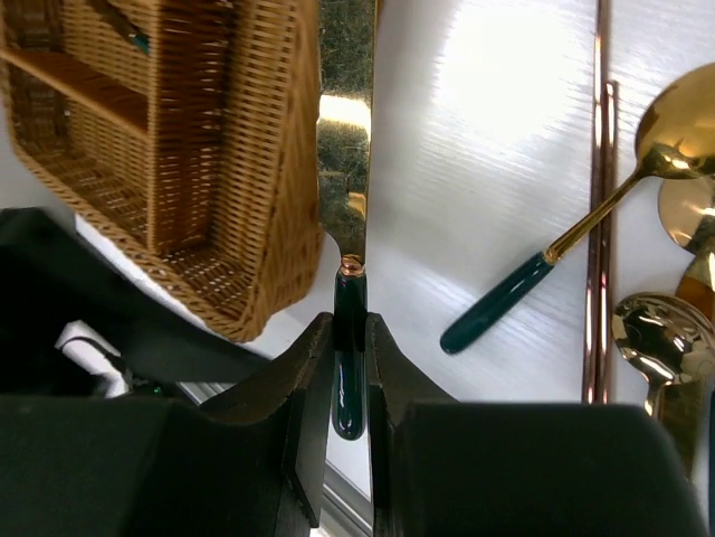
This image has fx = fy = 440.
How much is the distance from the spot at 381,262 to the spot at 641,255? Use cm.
Around 14 centimetres
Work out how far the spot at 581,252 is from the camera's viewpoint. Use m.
Around 0.20 metres
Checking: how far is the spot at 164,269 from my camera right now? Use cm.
Around 33 centimetres
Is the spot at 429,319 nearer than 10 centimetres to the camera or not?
No
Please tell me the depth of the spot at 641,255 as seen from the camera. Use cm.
Around 19 centimetres
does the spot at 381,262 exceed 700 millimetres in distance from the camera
No
